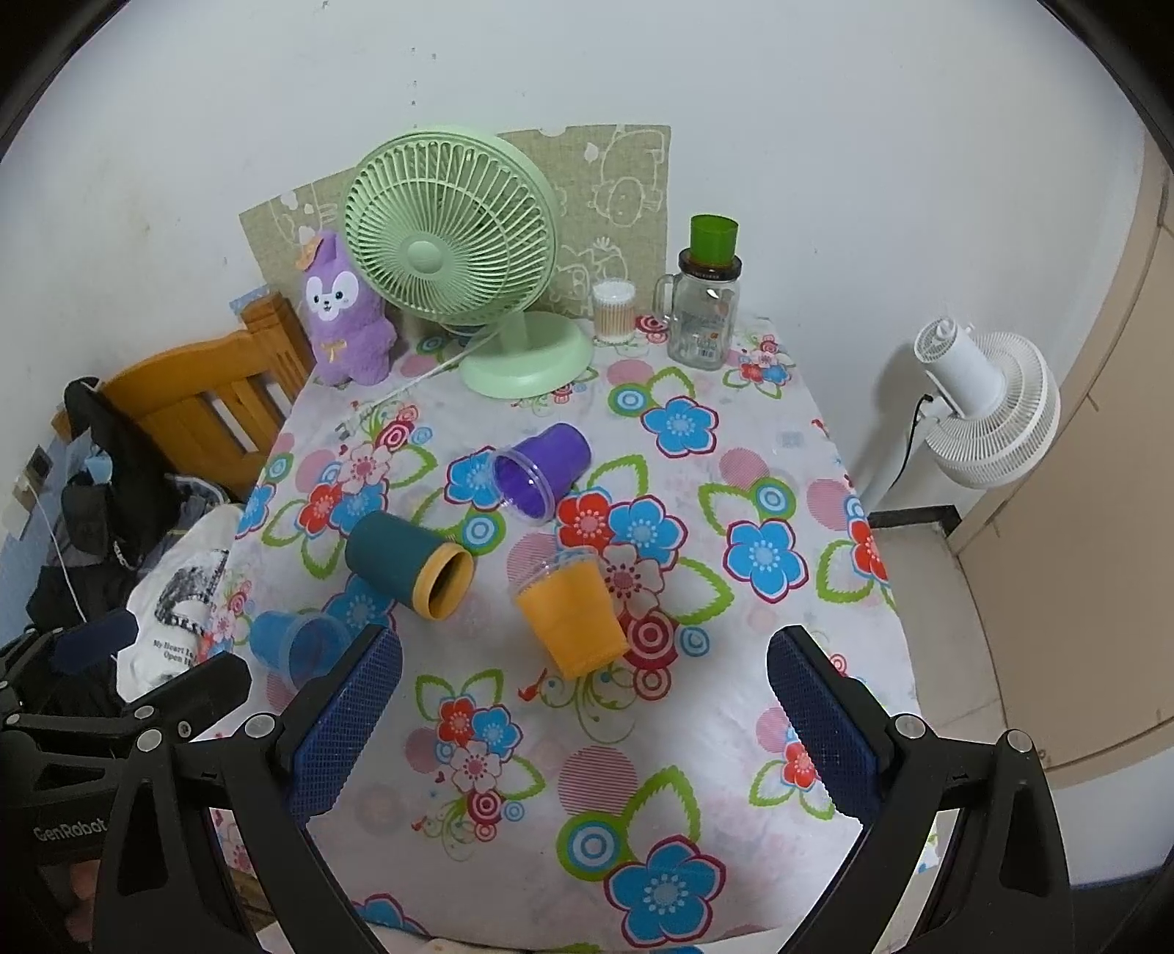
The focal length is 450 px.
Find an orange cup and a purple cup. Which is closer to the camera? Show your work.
Orange cup: pixel (564, 601), depth ≈ 31.0 cm
Purple cup: pixel (536, 472), depth ≈ 36.8 cm
Compare the depths: 31.0 < 36.8
Closer: orange cup
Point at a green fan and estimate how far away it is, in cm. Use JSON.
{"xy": [446, 213], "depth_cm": 29.7}
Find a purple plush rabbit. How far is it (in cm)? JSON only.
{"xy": [352, 339], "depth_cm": 51.3}
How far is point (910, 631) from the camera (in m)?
1.01
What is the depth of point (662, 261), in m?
0.56
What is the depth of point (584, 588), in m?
0.31
